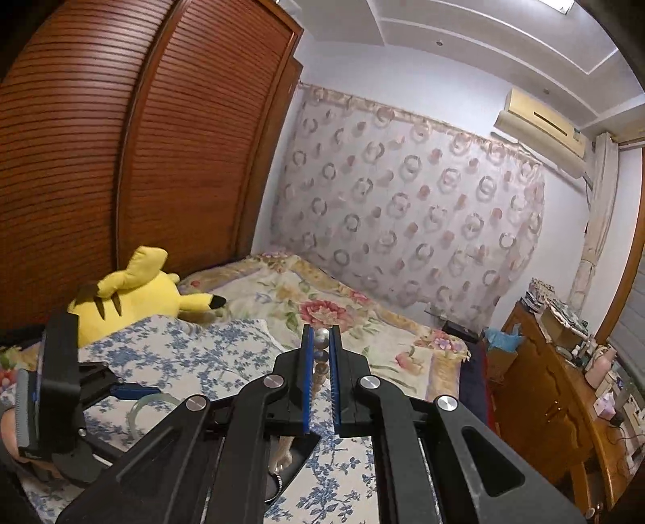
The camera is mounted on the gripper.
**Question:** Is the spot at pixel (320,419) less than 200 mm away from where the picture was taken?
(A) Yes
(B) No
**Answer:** (B)

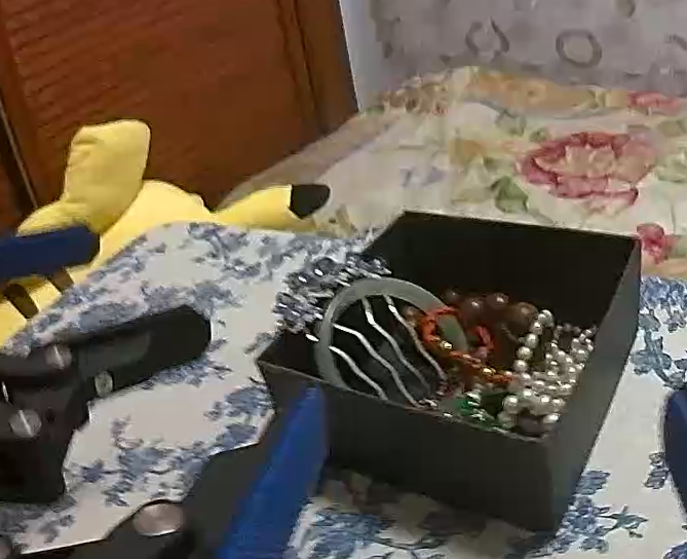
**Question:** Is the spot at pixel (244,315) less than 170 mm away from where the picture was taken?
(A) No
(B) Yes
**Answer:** (A)

